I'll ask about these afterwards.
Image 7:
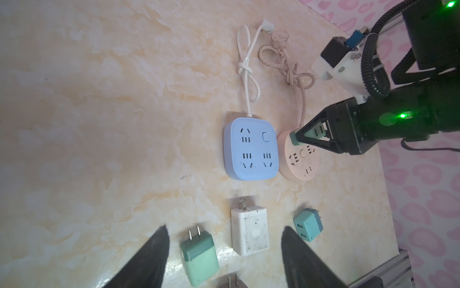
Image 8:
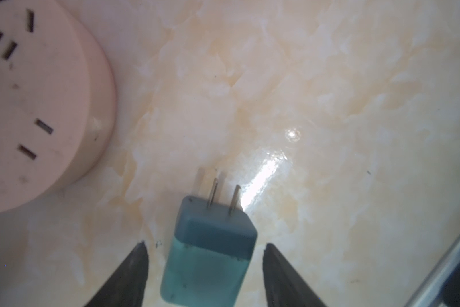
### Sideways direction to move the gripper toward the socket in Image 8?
Left

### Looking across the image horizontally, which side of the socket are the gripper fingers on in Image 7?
Left

